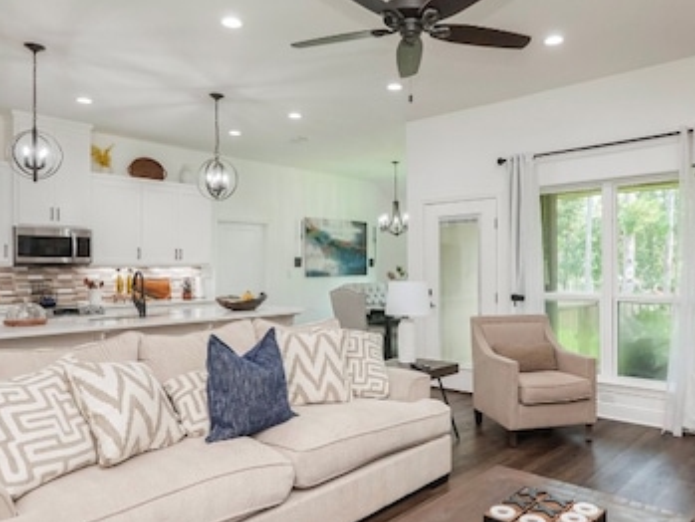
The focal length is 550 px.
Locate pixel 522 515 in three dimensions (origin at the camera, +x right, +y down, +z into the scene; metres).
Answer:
(0.62, 0.90, 1.85)

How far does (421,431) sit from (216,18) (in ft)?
9.60

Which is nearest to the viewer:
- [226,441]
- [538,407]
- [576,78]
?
[226,441]

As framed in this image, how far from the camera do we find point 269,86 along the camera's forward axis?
5.03 meters

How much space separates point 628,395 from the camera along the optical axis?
456cm

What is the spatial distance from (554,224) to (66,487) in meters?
4.51

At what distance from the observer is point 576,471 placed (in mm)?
3440

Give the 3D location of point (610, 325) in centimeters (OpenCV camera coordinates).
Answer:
(238, 59, 474)

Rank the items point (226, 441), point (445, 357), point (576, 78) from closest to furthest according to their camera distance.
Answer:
point (226, 441) → point (576, 78) → point (445, 357)

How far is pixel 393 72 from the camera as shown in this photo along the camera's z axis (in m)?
4.63

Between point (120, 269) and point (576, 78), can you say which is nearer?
point (576, 78)

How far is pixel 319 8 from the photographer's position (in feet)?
11.6

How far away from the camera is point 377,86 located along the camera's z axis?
4968 mm

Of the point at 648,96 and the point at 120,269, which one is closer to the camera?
the point at 648,96

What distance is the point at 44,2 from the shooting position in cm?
358

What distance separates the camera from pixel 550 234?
519 centimetres

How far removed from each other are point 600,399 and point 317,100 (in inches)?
151

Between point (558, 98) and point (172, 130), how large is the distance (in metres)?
4.35

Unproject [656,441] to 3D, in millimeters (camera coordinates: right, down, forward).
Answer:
(2392, 1395, 4001)

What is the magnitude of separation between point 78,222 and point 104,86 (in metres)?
1.83

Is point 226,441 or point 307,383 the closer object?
point 226,441

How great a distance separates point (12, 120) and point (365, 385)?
192 inches

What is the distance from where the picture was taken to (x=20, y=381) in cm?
241
